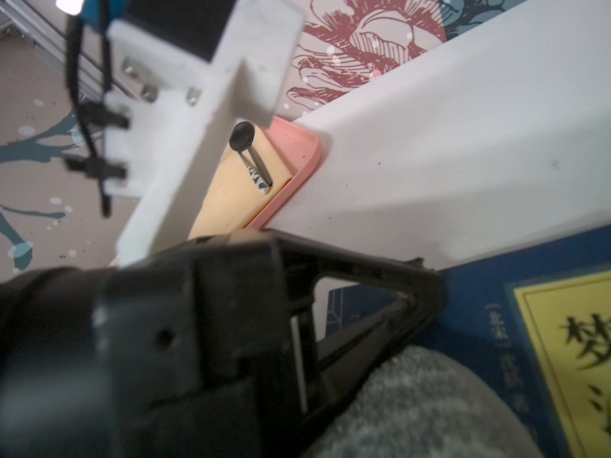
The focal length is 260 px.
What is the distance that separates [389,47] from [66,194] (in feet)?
1.965

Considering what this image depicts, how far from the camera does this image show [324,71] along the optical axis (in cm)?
32.4

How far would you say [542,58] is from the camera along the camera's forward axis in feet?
0.510

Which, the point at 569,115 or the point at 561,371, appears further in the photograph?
the point at 569,115

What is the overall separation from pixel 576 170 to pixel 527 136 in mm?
32

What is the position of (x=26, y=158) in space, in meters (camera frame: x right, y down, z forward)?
(-0.495, -0.116, 0.446)

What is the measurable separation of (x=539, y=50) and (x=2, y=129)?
71.4 centimetres

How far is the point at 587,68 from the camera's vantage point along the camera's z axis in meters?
0.136

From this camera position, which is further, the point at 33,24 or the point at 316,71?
the point at 33,24

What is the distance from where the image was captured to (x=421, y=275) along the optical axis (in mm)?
92

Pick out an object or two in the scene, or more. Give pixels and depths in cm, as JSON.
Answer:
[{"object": "blue book", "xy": [485, 302], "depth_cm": 9.5}]

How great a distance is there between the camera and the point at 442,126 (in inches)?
7.25

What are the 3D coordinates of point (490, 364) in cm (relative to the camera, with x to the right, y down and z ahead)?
(6.2, 4.2, 8.7)

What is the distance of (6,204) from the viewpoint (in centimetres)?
43.1

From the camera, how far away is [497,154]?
14.6 cm

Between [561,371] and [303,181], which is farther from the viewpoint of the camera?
[303,181]

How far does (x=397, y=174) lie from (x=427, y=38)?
16.3 centimetres

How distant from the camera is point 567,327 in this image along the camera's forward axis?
0.259 ft
